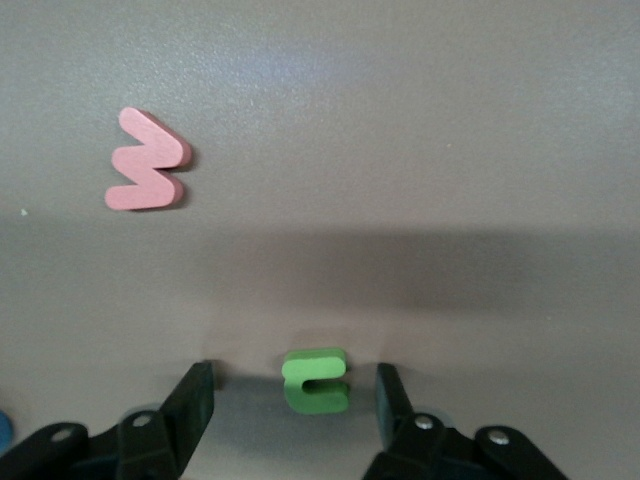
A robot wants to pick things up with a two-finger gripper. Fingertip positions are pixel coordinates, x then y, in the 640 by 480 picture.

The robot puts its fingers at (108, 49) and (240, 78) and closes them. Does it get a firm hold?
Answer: No

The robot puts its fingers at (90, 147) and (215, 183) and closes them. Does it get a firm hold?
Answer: Yes

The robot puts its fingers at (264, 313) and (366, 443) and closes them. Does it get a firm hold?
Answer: No

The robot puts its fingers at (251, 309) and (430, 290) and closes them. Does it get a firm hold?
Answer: No

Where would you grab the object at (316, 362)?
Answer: [[260, 385], [373, 371]]

